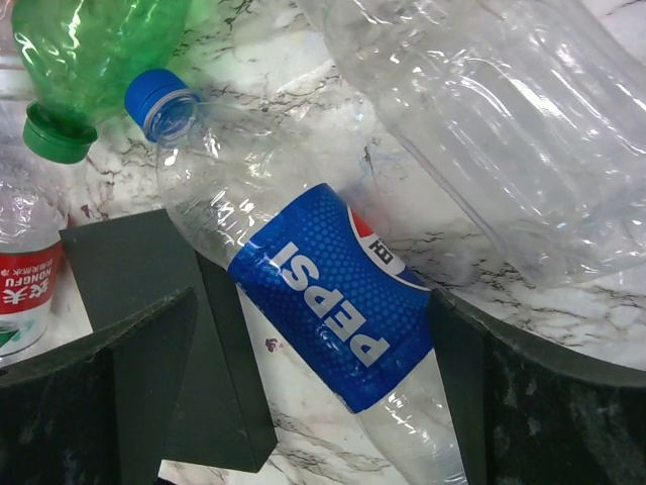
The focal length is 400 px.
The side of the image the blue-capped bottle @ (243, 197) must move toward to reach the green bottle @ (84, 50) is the left.
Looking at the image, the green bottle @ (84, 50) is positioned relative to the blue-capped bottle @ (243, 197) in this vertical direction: up.
